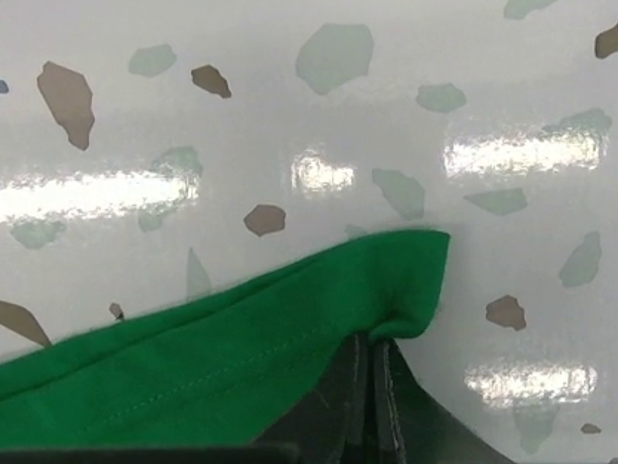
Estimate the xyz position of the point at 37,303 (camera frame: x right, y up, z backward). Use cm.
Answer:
(-7.0, -1.9, -15.9)

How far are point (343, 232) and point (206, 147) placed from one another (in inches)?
1.54

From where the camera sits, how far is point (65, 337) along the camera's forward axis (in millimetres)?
159

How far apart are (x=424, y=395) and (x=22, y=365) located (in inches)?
4.46

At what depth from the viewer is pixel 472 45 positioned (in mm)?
137

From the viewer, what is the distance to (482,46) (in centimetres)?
13.7

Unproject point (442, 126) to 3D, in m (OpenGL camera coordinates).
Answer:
(0.032, 0.025, -0.140)

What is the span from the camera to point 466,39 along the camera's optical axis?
0.137m

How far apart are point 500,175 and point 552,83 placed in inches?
0.97

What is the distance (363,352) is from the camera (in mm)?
126

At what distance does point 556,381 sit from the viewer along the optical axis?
145 millimetres

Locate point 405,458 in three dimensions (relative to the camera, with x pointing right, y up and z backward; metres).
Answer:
(0.012, -0.028, -0.070)

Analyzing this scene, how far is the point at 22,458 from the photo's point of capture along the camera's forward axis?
0.035 m

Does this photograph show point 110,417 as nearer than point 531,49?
No

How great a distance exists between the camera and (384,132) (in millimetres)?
142

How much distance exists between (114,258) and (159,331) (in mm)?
22

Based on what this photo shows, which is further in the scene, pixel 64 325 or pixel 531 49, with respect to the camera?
pixel 64 325

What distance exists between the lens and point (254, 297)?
149 millimetres

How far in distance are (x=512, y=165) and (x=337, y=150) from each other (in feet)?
0.141
